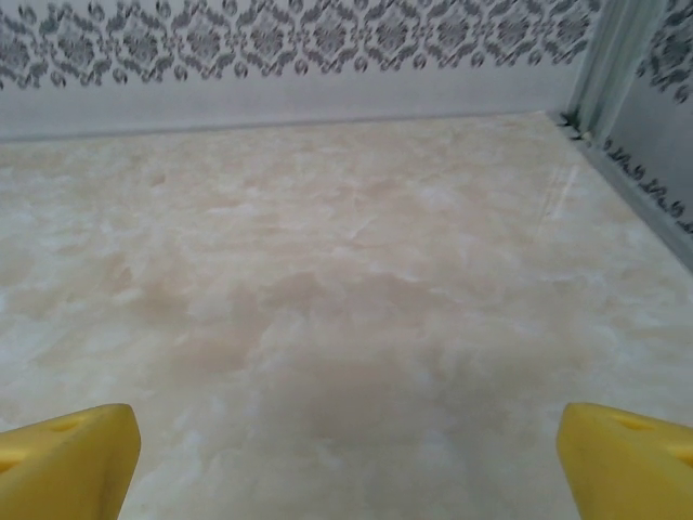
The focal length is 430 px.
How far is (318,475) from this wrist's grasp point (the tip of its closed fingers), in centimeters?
11.0

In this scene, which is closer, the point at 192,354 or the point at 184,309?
the point at 192,354

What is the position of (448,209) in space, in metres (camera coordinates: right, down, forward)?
(0.077, -0.041, 0.321)

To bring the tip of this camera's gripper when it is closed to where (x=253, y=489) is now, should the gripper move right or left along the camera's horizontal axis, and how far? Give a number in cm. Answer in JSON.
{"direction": "left", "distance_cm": 4.1}

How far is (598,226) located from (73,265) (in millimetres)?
367

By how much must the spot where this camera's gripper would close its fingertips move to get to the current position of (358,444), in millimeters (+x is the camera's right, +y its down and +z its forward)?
(5, 48, 103)

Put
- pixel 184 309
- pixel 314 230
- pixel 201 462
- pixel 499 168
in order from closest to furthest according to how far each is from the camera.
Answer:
pixel 201 462
pixel 184 309
pixel 314 230
pixel 499 168

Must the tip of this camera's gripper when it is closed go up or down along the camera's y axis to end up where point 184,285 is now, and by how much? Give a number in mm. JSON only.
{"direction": "up", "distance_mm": 22}

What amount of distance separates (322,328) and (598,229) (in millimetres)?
212

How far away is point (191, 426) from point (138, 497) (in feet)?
0.115

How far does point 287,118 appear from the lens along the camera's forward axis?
1.471ft

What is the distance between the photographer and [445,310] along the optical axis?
252 mm

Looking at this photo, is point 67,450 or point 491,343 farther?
point 491,343

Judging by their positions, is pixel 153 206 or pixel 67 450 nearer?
pixel 67 450

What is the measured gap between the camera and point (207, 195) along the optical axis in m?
0.340

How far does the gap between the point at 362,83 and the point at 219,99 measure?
0.483 ft

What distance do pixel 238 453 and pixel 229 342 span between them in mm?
63

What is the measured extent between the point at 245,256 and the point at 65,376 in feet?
0.401

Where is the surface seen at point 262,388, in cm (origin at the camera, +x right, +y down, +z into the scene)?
(-4.3, 6.3, 21.7)

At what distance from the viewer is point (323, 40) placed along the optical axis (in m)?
0.408

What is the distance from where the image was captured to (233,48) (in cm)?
40.5

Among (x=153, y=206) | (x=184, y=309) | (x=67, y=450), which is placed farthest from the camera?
(x=153, y=206)

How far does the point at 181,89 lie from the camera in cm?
42.6

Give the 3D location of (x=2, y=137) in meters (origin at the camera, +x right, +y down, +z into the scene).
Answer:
(-0.350, -0.130, 0.429)

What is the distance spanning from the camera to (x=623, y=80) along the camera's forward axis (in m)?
0.418

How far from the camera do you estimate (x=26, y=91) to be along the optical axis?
16.42 inches

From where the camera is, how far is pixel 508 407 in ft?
0.680
